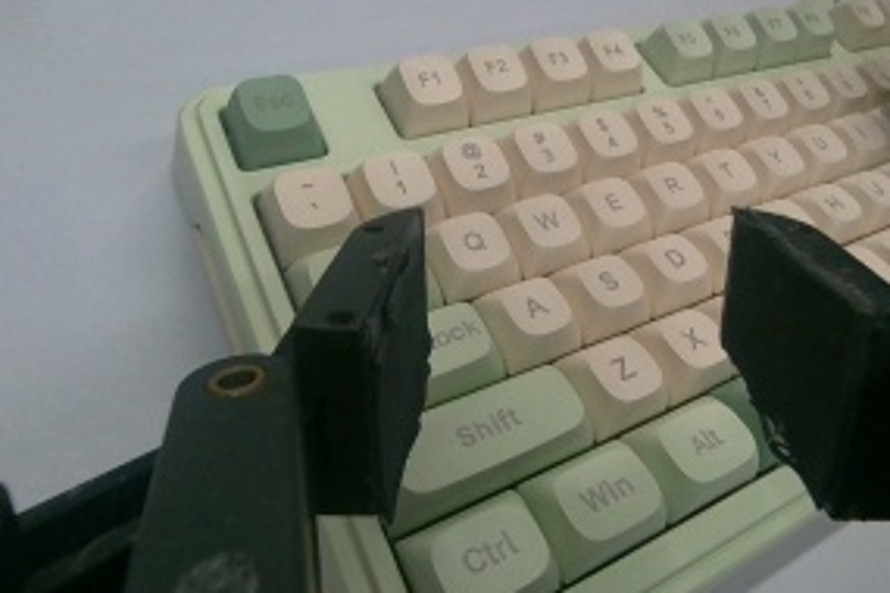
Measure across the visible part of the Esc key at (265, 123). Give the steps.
Real size ≈ 1.9 cm
Endpoints: (226, 137), (309, 109)
Size in pixels = √((309 − 226)² + (137 − 109)²) = 88 px
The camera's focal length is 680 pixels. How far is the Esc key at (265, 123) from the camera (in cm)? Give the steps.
Distance from the camera = focal length × real size ÷ size in pixels = 680 × 1.9 ÷ 88 = 14.7 cm
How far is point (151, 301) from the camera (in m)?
0.153
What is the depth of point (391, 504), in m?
0.077
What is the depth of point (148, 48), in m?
0.207
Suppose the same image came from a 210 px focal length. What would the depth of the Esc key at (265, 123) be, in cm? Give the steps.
Distance from the camera = focal length × real size ÷ size in pixels = 210 × 1.9 ÷ 88 = 4.5 cm
